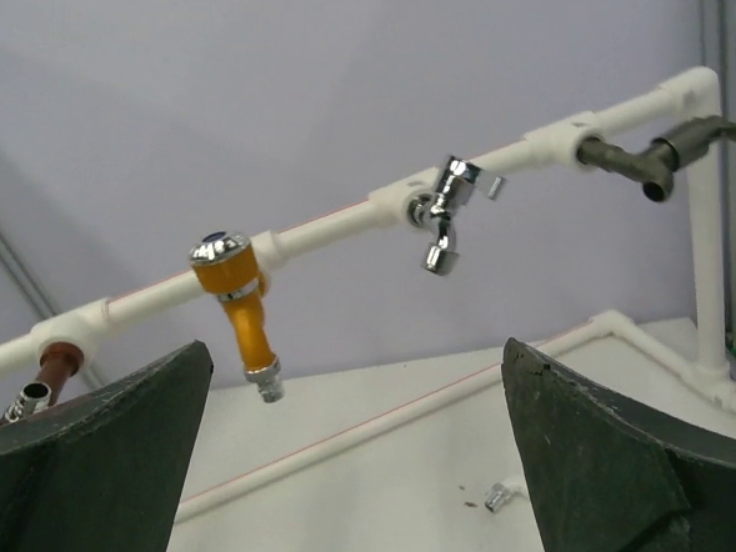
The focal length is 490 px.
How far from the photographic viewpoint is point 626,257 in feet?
2.426

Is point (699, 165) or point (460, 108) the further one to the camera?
point (460, 108)

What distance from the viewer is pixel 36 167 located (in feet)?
2.841

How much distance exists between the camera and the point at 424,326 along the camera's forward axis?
86.2 cm

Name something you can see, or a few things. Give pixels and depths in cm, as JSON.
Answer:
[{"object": "orange faucet", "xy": [246, 314], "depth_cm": 30.9}, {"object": "chrome faucet", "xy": [441, 214], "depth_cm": 35.1}]

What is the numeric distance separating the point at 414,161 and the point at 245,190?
0.282m

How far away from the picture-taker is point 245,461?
78.5 cm

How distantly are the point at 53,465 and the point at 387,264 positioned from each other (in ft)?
2.477

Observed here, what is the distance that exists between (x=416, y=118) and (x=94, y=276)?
69.5cm

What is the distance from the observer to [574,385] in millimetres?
105

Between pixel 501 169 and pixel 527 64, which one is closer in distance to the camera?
pixel 501 169

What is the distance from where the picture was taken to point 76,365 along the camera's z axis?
1.195 feet

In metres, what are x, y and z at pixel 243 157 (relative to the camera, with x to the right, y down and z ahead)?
(-0.199, -0.188, 0.784)

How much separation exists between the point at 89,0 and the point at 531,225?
0.735 meters

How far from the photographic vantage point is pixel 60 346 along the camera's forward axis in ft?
1.196

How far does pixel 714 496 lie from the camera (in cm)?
6.0

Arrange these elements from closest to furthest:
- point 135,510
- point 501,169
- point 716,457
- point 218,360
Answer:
point 716,457, point 135,510, point 501,169, point 218,360

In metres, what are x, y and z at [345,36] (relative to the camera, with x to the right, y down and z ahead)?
(-0.031, -0.327, 0.674)
